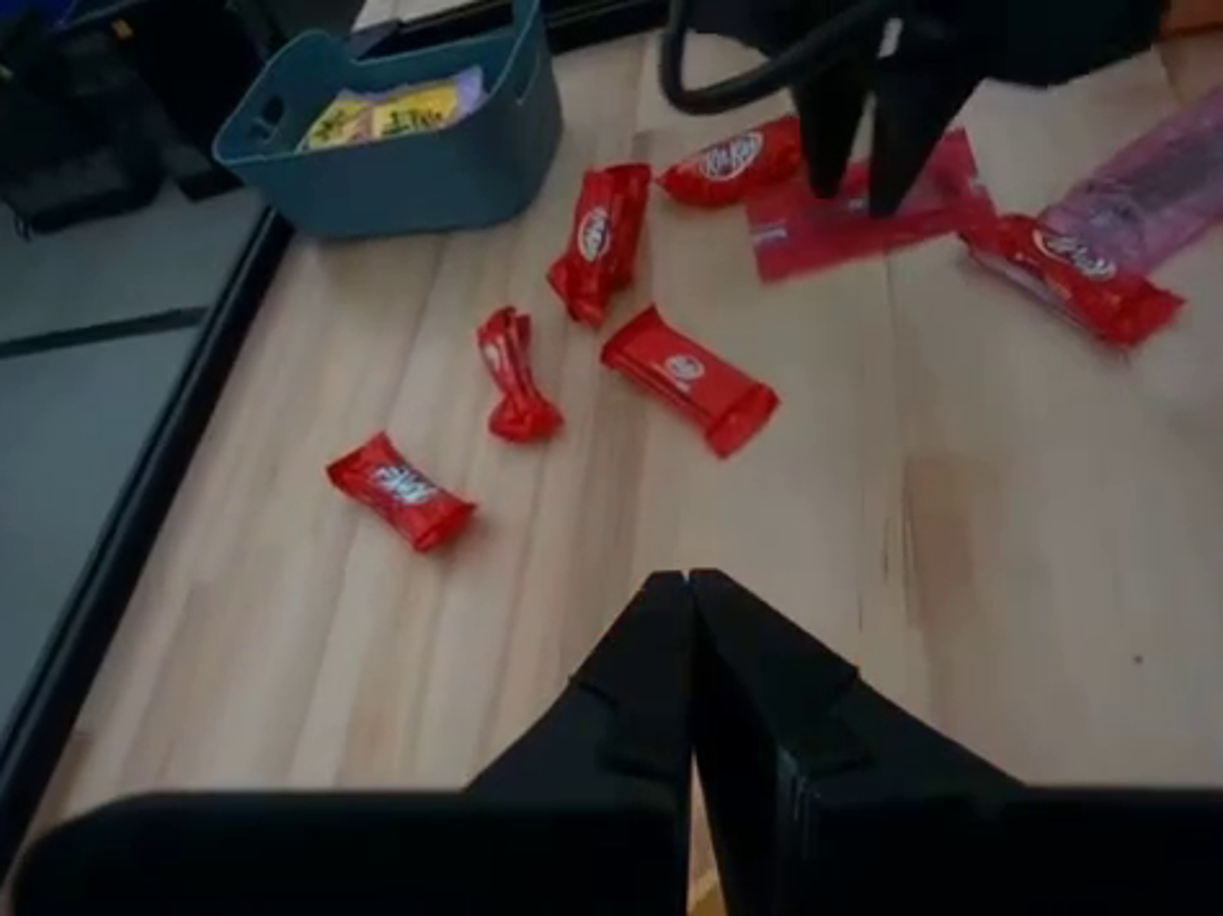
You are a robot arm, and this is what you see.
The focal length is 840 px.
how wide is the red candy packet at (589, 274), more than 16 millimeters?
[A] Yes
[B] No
A
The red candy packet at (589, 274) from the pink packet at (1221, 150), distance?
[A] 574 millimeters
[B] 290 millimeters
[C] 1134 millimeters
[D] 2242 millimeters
B
